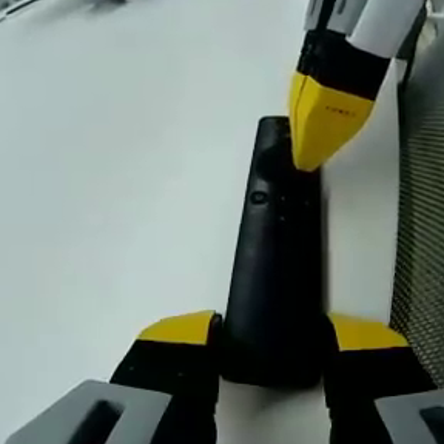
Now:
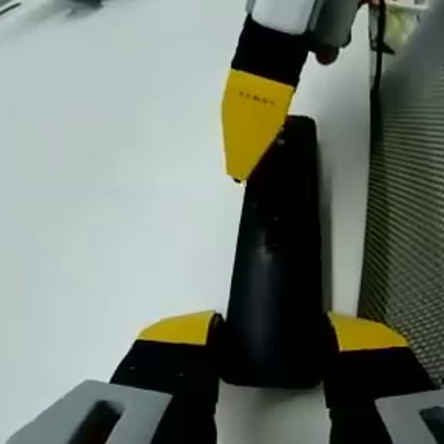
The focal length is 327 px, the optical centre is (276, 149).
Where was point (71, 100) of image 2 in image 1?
[97, 94]
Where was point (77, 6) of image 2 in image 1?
[102, 2]
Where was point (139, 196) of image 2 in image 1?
[169, 191]
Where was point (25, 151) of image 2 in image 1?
[49, 142]
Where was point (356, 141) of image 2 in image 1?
[383, 145]
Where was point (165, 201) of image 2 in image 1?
[195, 196]
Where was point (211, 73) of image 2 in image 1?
[240, 73]
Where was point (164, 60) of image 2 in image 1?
[191, 59]
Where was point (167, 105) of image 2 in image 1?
[196, 103]
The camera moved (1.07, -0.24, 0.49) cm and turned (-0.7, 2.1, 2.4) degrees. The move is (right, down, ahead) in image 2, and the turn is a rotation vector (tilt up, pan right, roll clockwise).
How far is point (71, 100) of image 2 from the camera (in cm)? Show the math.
Match in image 1: (97, 94)
Lens distortion: too large to triangulate
Depth ≈ 25.5 cm
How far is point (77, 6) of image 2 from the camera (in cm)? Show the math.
Match in image 1: (102, 2)
Lens distortion: too large to triangulate
Depth ≈ 49.2 cm
